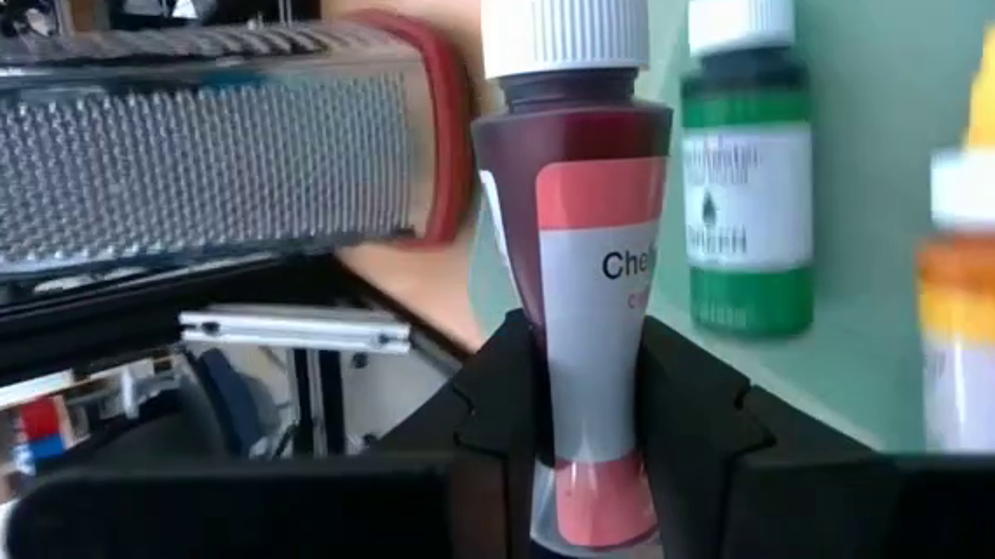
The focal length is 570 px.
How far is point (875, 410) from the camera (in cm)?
16.3
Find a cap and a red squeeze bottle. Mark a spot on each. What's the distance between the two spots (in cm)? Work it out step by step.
Cap: pixel (565, 13), depth ≈ 7.6 cm
Red squeeze bottle: pixel (574, 150), depth ≈ 7.9 cm
Difference in the image plane ≈ 1.8 cm
Depth difference = 7.9 - 7.6 = 0.3 cm
Straight-line distance = sqrt(difference in the image plane^2 + depth difference^2) = sqrt(1.8^2 + 0.3^2) = 1.8 cm
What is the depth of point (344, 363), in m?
0.455
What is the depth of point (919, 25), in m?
0.139
